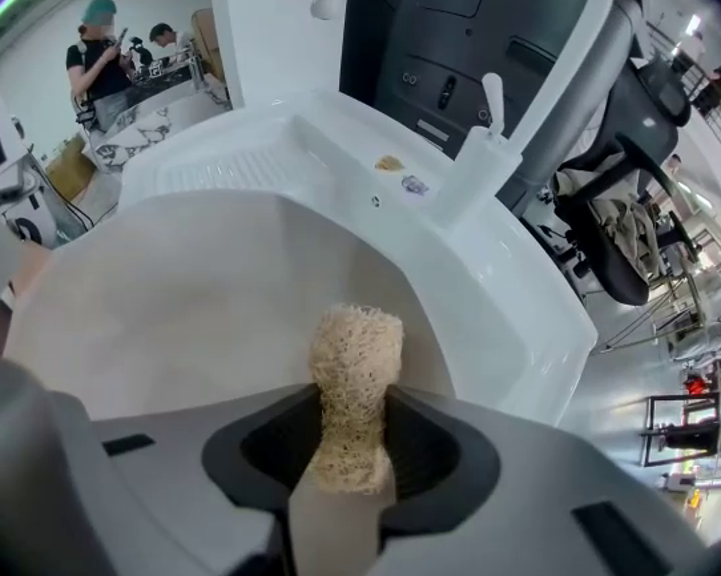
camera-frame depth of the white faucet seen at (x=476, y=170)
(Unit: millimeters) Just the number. 164
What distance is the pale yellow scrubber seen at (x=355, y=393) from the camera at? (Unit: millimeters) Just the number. 95
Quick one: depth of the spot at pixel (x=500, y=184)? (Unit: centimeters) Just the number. 16.3
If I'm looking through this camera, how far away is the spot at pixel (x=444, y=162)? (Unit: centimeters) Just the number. 26.3
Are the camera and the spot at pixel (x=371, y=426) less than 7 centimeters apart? no
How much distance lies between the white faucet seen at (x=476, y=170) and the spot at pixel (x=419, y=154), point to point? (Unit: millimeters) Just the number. 150
